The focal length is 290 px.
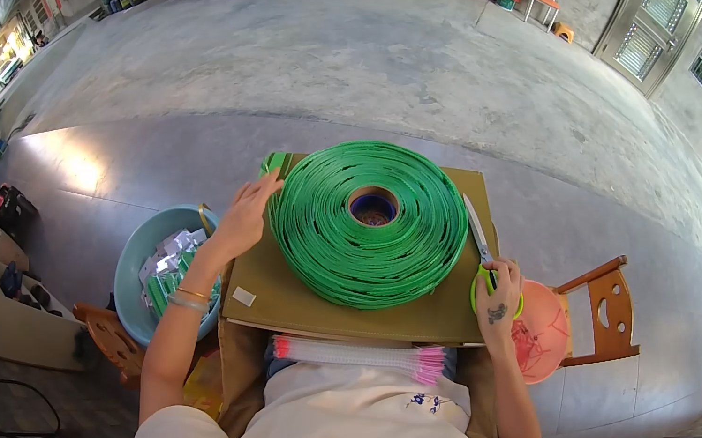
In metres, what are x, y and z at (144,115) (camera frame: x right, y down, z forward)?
(-1.321, -0.698, 1.417)

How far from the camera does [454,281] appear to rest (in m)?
0.433

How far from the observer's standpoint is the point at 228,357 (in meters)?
0.388

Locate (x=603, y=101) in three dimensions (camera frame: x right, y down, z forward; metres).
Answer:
(2.270, -1.147, 1.685)

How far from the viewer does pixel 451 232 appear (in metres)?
0.427

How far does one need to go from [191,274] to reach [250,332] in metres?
0.226

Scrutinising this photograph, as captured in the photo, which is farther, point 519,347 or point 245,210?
point 519,347

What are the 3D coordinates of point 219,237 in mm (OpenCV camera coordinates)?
(-176, 22, 357)

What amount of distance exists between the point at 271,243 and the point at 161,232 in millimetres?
429

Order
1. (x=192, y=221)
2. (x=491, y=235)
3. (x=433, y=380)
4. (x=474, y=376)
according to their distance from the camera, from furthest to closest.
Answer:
(x=192, y=221), (x=491, y=235), (x=474, y=376), (x=433, y=380)

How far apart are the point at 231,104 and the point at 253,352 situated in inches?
53.96

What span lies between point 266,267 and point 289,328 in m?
0.100

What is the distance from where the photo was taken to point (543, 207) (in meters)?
1.117

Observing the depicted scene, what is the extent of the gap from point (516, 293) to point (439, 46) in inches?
76.36

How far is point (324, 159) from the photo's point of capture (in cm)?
50.5

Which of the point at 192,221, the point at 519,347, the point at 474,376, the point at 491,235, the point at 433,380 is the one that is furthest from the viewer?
the point at 192,221

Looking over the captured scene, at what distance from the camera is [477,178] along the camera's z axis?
558 mm

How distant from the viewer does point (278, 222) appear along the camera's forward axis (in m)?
0.432

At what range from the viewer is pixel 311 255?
1.329 feet

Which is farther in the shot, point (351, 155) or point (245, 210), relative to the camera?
point (351, 155)

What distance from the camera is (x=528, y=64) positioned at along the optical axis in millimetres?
1734

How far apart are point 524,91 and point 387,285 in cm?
190.2

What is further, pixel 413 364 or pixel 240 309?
pixel 240 309
